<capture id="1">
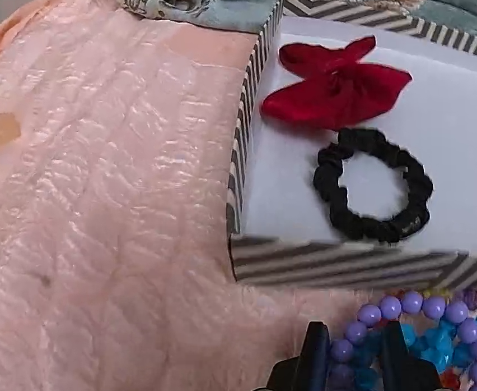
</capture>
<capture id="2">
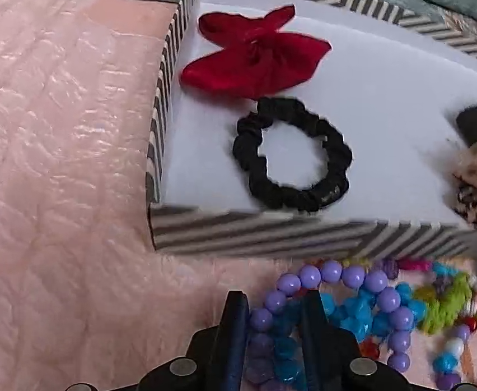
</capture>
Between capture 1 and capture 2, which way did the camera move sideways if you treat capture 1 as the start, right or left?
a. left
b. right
b. right
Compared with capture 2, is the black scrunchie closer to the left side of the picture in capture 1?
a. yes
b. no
b. no
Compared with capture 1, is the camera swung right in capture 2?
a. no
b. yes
b. yes
